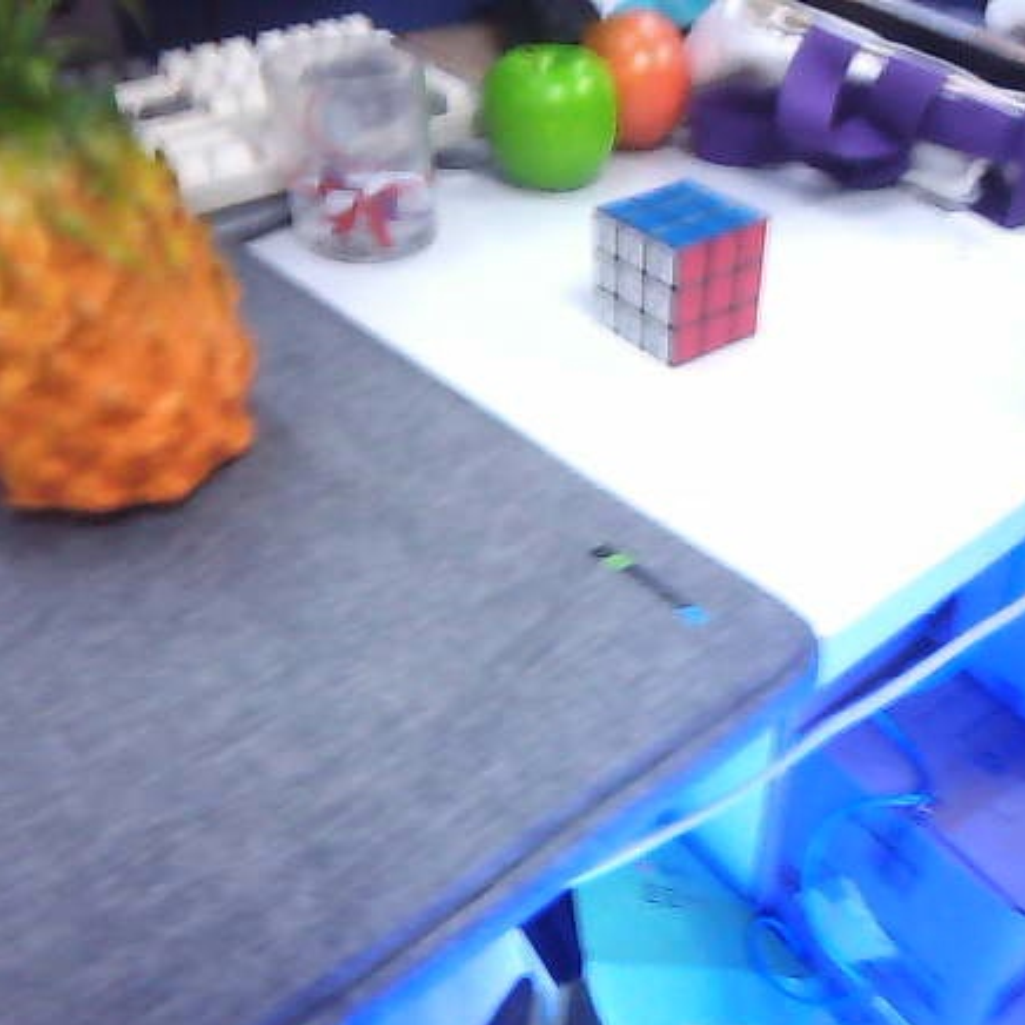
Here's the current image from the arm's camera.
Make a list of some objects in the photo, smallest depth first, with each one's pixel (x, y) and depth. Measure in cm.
1. rubik's cube: [680, 264], 45.9 cm
2. clear glass jar: [349, 118], 51.3 cm
3. white keyboard: [205, 109], 59.5 cm
4. green apple: [548, 109], 60.1 cm

